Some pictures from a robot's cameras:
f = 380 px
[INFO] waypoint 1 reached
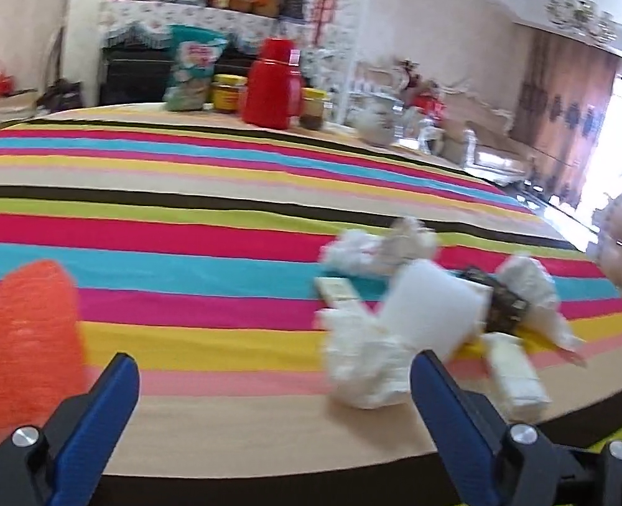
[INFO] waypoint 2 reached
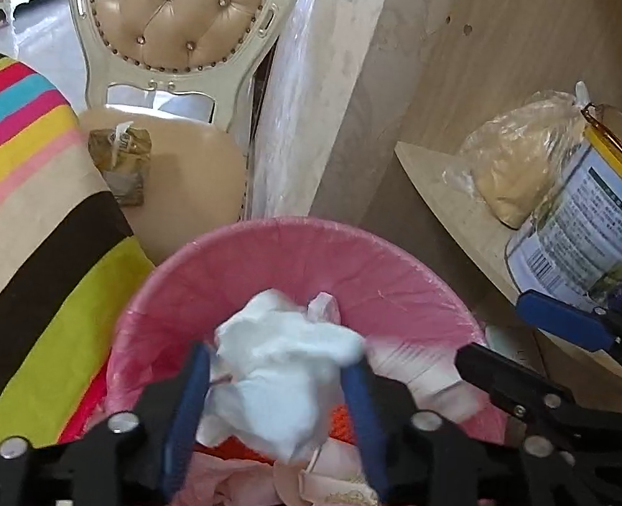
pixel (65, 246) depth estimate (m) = 0.215
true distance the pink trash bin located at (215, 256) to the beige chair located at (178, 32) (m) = 0.706
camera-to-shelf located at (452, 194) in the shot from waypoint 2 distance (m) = 0.334
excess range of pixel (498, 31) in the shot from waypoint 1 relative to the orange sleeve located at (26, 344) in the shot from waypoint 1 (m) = 4.189
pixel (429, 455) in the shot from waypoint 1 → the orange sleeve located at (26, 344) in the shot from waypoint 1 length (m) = 0.253
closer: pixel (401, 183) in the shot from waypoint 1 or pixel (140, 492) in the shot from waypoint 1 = pixel (140, 492) in the shot from waypoint 1
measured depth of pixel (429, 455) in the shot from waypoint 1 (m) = 0.224
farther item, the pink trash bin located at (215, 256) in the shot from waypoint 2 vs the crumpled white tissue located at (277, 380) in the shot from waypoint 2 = pink trash bin
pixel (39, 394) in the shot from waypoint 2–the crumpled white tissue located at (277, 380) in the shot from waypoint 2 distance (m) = 0.136
